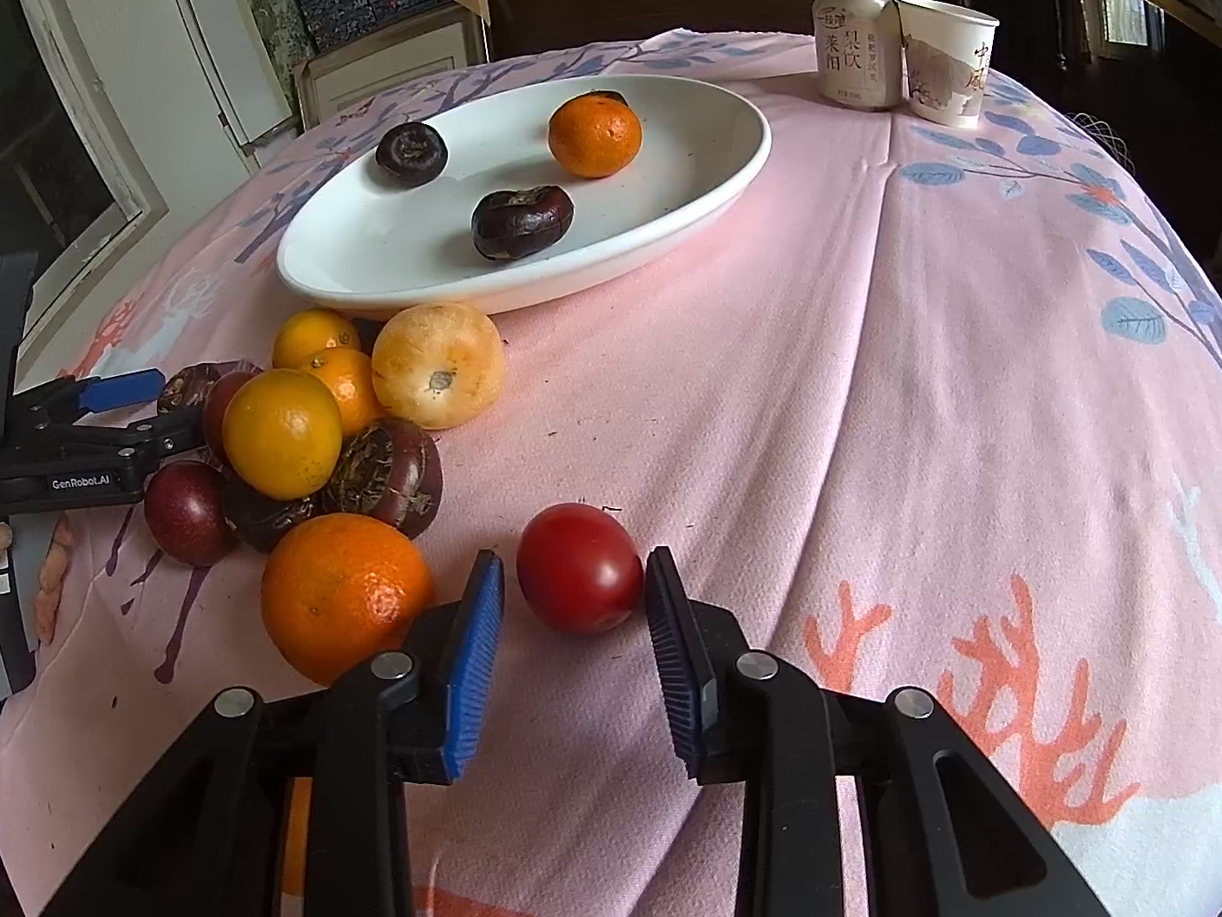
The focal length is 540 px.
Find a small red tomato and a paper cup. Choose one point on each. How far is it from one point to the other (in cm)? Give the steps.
Small red tomato: pixel (580, 570), depth: about 10.7 cm
Paper cup: pixel (936, 53), depth: about 21.2 cm
Offset in the image plane: about 34.6 cm
Depth offset = 21.2 - 10.7 = 10.5 cm
Straight-line distance = sqrt(offset in the image plane^2 + depth offset^2) = sqrt(34.6^2 + 10.5^2) = 36.2 cm
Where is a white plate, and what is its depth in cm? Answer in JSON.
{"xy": [372, 245], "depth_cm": 27.0}
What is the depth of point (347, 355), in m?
0.17
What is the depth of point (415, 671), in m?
0.07
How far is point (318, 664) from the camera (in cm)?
10.3
